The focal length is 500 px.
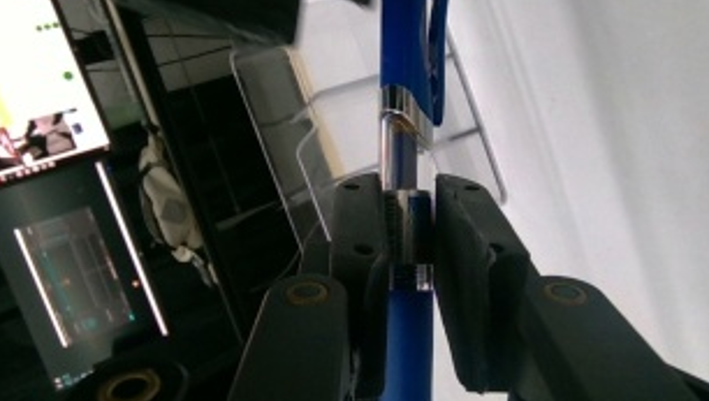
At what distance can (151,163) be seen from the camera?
3.890 ft

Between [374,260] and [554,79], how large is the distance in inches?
6.72

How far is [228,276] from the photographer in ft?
3.505

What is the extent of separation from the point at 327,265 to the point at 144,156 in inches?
48.37

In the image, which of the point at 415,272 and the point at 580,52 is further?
the point at 580,52

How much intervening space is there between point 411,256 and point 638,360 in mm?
47

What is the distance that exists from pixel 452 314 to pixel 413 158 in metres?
0.032

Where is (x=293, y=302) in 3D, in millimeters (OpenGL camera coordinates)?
(-8, -14, -70)

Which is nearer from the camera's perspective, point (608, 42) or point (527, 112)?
point (608, 42)

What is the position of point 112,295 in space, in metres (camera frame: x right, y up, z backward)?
(-0.757, -0.298, -1.595)

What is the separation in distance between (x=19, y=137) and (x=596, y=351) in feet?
5.097

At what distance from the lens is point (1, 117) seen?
1.298 meters

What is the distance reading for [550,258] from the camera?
10.17 inches

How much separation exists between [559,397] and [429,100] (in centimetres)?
6.3

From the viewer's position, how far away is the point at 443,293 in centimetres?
9.5

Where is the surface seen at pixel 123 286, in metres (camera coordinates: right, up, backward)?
(-0.727, -0.272, -1.610)

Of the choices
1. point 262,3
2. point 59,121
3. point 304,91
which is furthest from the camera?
point 59,121

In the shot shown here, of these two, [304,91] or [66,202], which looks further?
[66,202]

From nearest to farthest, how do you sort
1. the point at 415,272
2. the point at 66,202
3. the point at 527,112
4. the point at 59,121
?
the point at 415,272, the point at 527,112, the point at 59,121, the point at 66,202

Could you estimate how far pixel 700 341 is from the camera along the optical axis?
195 millimetres

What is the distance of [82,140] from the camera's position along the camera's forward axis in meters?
1.381

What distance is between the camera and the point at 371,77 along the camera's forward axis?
35.7 centimetres

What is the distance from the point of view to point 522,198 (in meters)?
0.261
